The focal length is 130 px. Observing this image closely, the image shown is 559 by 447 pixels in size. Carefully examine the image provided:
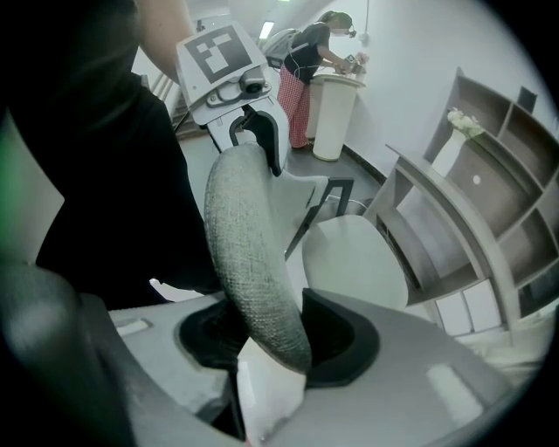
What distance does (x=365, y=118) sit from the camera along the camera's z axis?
3.157 ft

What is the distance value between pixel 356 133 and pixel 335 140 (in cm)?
36.9

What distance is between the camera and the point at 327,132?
1.028 meters

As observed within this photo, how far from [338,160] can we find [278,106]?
1.343 meters

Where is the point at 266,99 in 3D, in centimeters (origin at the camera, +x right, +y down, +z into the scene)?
(-1.8, -17.0, 14.3)

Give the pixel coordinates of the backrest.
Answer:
(248, 254)

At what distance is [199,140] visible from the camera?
1693 mm

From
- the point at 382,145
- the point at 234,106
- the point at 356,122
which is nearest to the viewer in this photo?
the point at 234,106

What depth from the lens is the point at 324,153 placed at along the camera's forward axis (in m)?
1.175

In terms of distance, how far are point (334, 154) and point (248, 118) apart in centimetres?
129.0

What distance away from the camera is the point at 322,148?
1.154m

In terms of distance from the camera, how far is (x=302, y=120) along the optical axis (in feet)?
3.799

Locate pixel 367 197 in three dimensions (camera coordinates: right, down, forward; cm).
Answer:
(67.8, -19.2, 90.5)

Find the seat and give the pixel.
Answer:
[358,254]

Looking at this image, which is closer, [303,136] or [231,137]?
[231,137]

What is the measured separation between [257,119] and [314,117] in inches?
67.90

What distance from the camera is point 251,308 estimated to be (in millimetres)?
75

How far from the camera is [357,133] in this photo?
1.126 m

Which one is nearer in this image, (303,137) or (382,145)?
(382,145)
